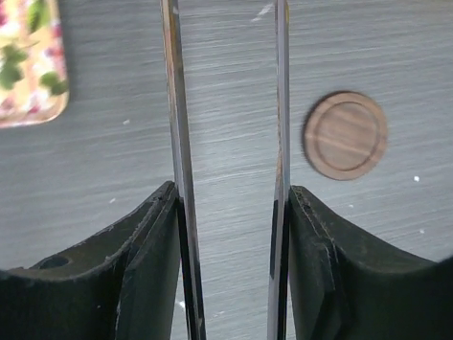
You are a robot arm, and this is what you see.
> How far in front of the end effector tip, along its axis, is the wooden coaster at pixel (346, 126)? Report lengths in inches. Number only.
6.8
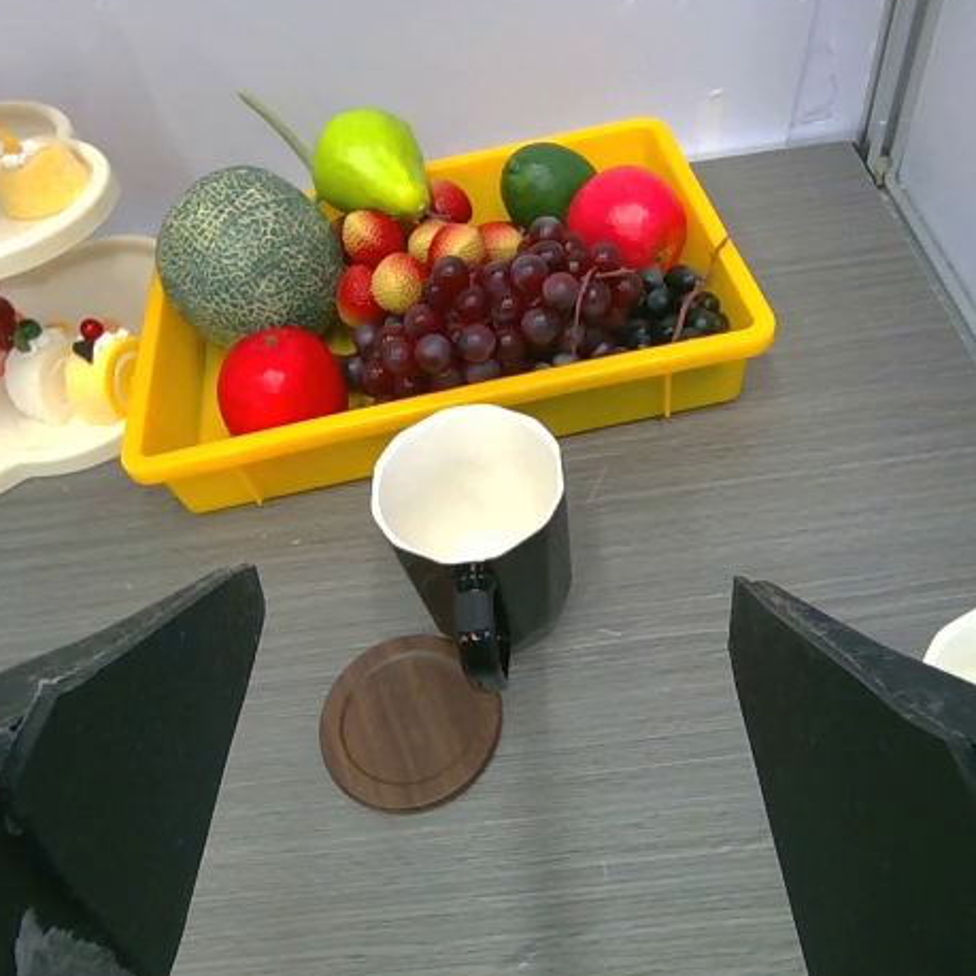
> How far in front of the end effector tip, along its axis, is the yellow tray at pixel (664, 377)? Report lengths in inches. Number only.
10.6
